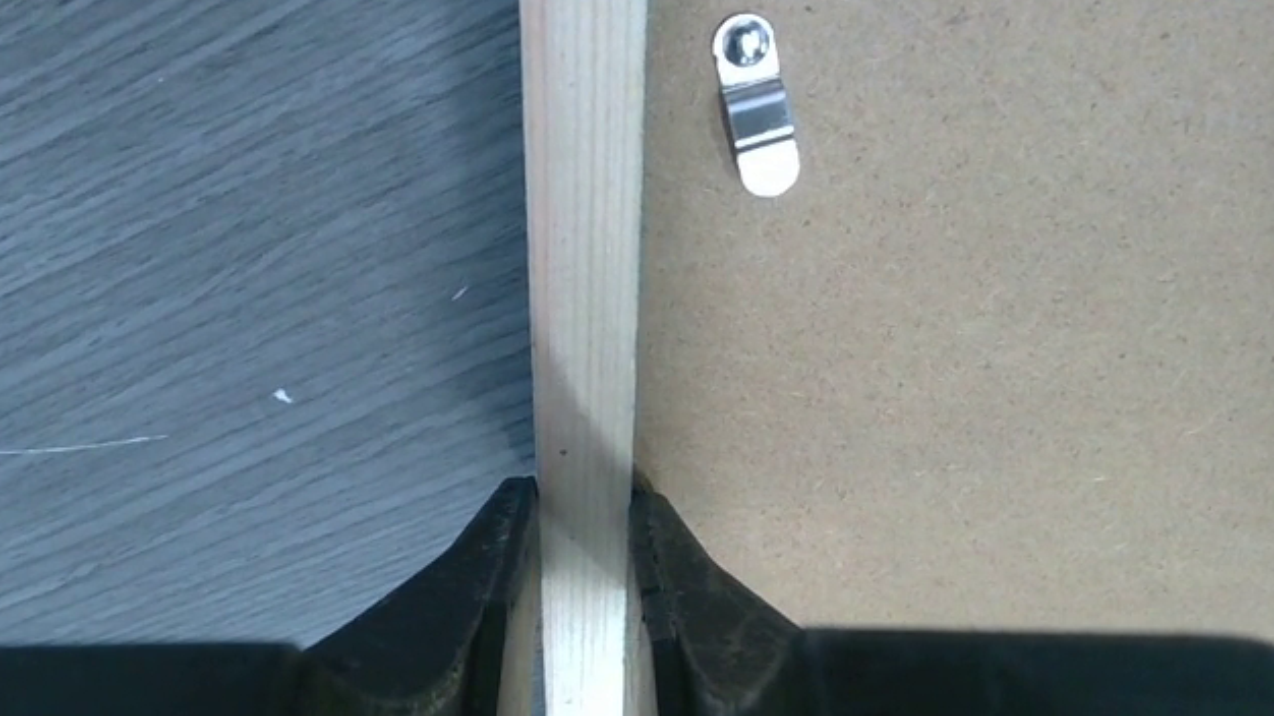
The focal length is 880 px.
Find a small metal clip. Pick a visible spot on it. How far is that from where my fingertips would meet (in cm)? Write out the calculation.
Where the fingertips would meet: pixel (581, 504), depth ≈ 14.9 cm
Small metal clip: pixel (749, 66), depth ≈ 11.7 cm
Ahead = object depth − fingertip depth = 11.7 − 14.9 = -3.2 cm
Right of the fingertips ≈ 2.3 cm
Down from the fingertips ≈ -6.2 cm
Distance = √(ahead² + right² + down²) = √((-3.2)² + 2.3² + (-6.2)²) = 7.3 cm
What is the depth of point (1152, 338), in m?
0.140
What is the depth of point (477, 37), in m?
0.118
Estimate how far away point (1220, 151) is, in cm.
12.5
